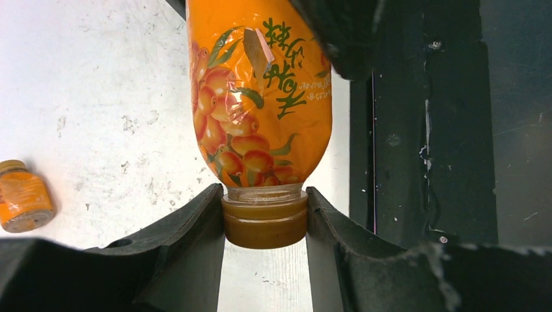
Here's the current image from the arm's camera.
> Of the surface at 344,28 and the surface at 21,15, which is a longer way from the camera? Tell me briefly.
The surface at 21,15 is further away.
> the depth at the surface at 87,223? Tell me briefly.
About 45.7 centimetres from the camera.
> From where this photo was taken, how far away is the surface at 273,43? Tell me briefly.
Its depth is about 9.9 centimetres.
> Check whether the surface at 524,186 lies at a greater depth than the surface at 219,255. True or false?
True.
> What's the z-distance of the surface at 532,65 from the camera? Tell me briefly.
It's about 32.5 centimetres away.
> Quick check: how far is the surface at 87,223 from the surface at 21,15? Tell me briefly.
It's about 43.4 centimetres.
